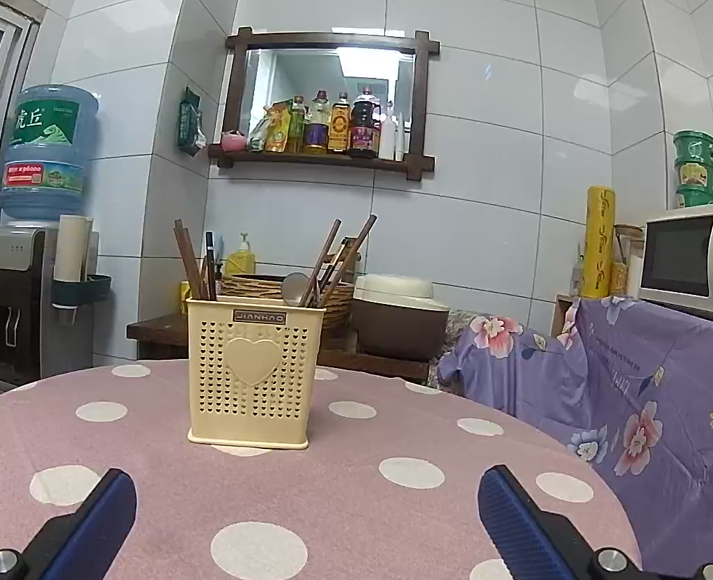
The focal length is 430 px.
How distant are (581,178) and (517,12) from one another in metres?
0.716

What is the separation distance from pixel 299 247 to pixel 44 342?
0.881 meters

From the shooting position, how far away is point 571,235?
1.408 metres

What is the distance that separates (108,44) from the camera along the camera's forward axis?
3.494 ft

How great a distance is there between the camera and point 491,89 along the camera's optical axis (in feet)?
4.591

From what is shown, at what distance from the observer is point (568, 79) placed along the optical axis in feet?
4.505

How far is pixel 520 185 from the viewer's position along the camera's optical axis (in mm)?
1414

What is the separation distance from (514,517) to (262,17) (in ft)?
5.962

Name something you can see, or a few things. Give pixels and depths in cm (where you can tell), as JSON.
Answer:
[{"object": "metal spoon", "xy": [296, 288], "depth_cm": 49.4}, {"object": "cream perforated utensil holder", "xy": [253, 378], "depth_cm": 42.5}, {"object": "microwave", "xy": [704, 261]}]

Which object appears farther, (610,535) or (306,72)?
(306,72)

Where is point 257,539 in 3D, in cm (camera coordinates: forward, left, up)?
(26.9, 6.9, -18.1)

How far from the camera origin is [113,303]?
110.3 cm

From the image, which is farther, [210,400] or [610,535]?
[210,400]

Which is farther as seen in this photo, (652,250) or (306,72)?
(306,72)

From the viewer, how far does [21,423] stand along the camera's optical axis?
36.5 cm

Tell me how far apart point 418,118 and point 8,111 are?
136.2cm

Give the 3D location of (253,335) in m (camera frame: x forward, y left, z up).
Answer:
(0.421, 0.104, -0.045)

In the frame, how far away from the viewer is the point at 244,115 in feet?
4.845
